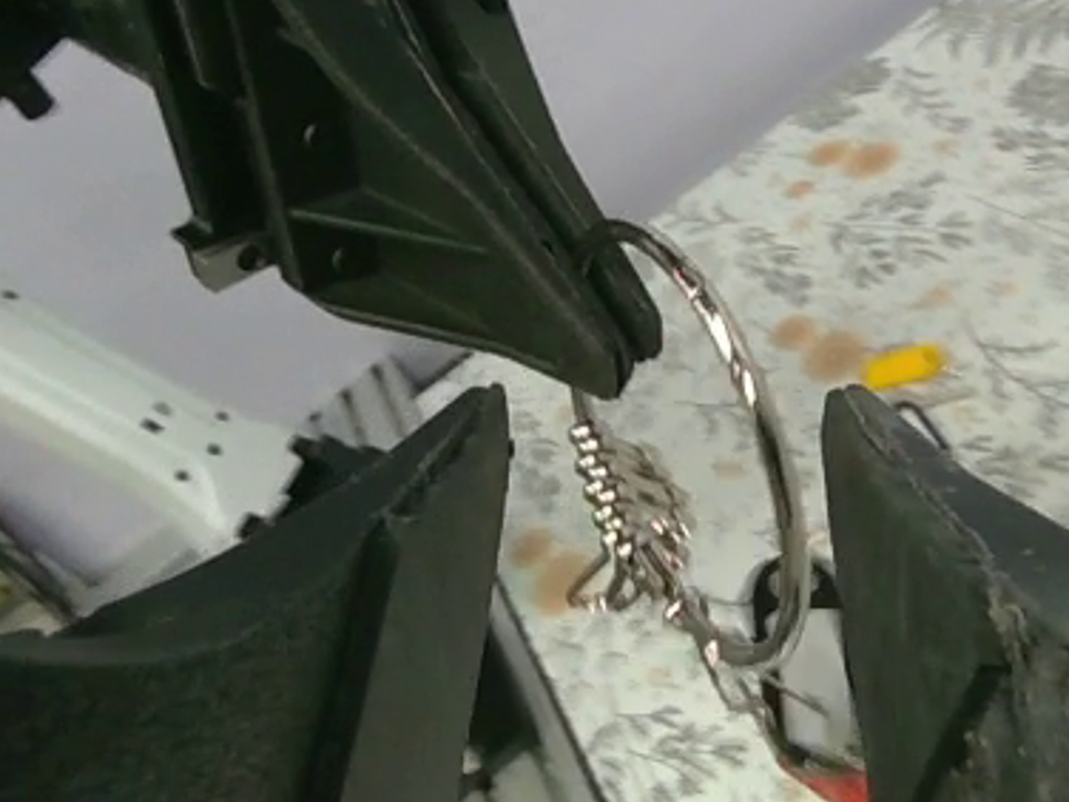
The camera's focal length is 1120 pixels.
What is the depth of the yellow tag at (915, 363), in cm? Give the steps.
Actual span: about 4.5 cm
Opposite edges: (866, 376), (946, 356)
Span in pixels = sqrt((946 - 866)^2 + (376 - 356)^2) = 82 px
Distance from the camera = focal length * actual span / span in pixels = 1120 * 4.5 / 82 = 61.5 cm
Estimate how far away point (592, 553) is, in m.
0.624
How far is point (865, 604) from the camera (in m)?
0.117
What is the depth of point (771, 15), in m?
0.898
